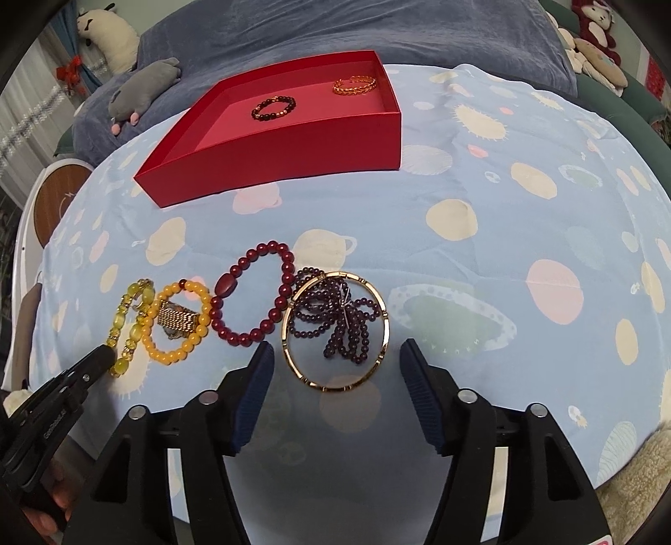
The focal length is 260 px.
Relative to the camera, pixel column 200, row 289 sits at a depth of 16 centimetres.
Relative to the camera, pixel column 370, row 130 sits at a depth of 15 centimetres.
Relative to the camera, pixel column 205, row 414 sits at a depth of 7 centimetres.
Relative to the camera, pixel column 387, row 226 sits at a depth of 16 centimetres.
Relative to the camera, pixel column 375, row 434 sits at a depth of 11 centimetres.
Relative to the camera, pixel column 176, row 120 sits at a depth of 38 centimetres.
